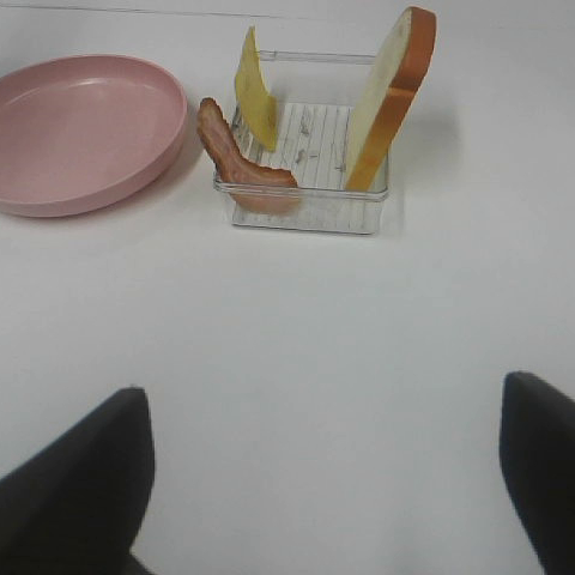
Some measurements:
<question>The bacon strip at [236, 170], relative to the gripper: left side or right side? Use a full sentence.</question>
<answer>Horizontally, the bacon strip at [236, 170] is offset from the gripper to the left.</answer>
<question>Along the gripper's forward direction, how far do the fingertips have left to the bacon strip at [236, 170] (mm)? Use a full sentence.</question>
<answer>Counting only the direction the gripper points, the bacon strip at [236, 170] is ahead of the jaw tips by 352mm.</answer>
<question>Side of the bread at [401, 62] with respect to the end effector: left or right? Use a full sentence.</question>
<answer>The bread at [401, 62] is positioned to the gripper's right.</answer>
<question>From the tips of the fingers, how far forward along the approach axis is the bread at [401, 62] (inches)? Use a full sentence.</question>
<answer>Only counting the approach direction, the bread at [401, 62] is forward of the fingertip plane by 13in.</answer>
